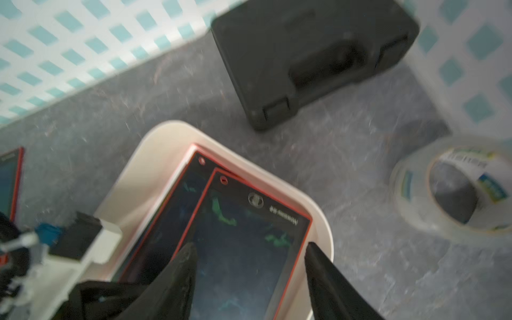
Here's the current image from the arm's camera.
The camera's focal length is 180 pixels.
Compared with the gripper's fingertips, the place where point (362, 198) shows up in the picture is higher.
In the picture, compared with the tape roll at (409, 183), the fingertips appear lower.
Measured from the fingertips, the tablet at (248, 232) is 15.3 cm away.
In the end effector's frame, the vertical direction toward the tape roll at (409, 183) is down.
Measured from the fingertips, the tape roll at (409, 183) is 20.2 cm away.
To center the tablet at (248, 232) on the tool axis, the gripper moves 0.7 cm left and 10.6 cm down.
